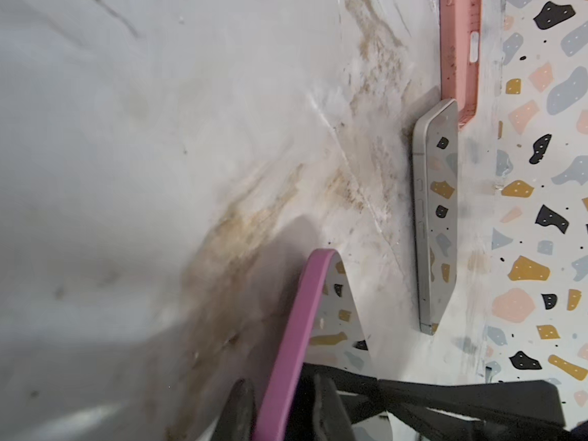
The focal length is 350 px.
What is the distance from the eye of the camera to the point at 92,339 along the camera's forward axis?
0.07 m

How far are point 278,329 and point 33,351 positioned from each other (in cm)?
7.1

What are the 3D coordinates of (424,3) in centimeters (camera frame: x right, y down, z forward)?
(7.8, -12.2, 20.4)

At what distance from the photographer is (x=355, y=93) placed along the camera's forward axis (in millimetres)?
147

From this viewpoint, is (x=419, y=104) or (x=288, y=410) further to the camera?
(x=419, y=104)

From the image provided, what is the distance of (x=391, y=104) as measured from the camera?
178 mm

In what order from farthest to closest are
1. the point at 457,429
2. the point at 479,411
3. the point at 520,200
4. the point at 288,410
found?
the point at 520,200
the point at 457,429
the point at 479,411
the point at 288,410

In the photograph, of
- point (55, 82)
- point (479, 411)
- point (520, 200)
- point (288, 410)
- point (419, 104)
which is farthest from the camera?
point (520, 200)

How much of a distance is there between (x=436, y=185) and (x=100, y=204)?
203 mm

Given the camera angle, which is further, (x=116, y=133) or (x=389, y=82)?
(x=389, y=82)

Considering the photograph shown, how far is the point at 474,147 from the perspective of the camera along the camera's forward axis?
0.35m

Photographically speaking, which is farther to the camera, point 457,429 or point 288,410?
point 457,429

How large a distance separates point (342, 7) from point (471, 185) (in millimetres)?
280

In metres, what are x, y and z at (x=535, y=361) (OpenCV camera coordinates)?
(0.396, 0.214, 0.586)

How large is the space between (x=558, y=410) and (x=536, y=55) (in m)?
0.50

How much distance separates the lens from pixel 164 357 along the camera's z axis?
0.276ft

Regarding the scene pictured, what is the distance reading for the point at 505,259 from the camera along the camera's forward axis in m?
0.57

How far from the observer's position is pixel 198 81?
0.273ft

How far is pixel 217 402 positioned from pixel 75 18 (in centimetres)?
9.2

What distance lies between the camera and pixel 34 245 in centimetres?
6.0

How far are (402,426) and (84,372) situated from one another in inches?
9.02

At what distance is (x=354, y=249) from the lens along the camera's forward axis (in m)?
0.16

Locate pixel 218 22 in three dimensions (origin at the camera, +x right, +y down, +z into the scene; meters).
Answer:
(-0.019, -0.047, 0.086)
